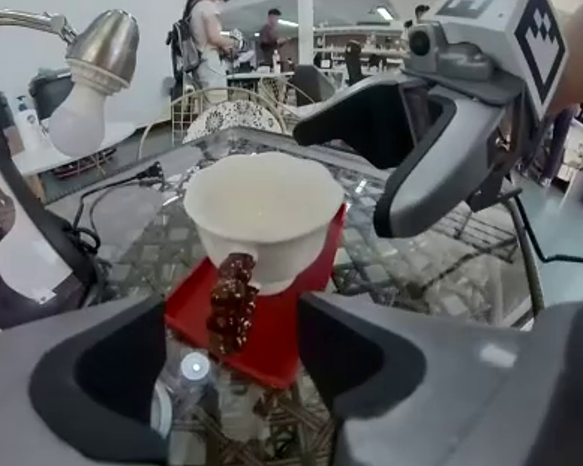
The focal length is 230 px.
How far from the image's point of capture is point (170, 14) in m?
1.869

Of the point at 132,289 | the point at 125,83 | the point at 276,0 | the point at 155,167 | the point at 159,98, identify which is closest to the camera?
the point at 125,83

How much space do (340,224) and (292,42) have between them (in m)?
4.928

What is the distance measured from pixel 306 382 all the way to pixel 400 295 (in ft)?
0.385

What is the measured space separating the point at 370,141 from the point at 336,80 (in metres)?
4.334

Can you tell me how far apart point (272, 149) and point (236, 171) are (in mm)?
315

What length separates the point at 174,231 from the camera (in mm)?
249

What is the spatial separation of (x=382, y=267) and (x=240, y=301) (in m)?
0.182

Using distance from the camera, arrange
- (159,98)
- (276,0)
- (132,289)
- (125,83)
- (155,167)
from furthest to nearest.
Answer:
(276,0)
(159,98)
(155,167)
(132,289)
(125,83)

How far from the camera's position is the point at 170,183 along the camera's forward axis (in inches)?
12.77

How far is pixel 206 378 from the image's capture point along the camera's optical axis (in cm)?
14.2

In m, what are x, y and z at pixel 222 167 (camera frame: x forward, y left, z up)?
(0.162, 0.052, 0.050)

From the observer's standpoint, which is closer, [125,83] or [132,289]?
[125,83]

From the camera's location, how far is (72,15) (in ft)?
3.068

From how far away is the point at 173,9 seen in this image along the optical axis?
6.130ft

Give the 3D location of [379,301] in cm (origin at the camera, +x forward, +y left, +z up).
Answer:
(21.1, -8.0, -6.3)

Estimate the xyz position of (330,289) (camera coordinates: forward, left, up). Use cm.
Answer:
(21.6, -3.6, -5.2)

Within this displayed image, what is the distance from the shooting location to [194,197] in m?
0.133

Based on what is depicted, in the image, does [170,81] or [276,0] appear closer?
[170,81]

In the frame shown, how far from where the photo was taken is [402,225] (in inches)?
3.85

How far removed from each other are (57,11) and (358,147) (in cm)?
325.3

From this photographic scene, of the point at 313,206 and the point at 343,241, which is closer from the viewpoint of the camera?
the point at 313,206

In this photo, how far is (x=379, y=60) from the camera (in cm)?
318.7
